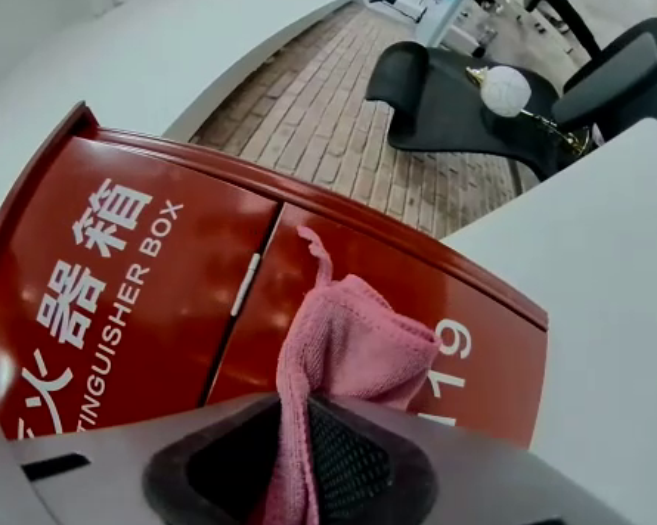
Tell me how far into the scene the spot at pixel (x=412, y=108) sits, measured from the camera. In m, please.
0.655 metres
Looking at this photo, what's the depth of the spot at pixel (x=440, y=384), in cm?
13.1 centimetres
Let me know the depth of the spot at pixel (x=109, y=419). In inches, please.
2.7 inches
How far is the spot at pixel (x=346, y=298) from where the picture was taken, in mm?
118 millimetres
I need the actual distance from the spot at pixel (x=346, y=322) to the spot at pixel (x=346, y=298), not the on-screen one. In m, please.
0.012 metres
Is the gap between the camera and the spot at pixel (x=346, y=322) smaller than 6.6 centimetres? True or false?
false
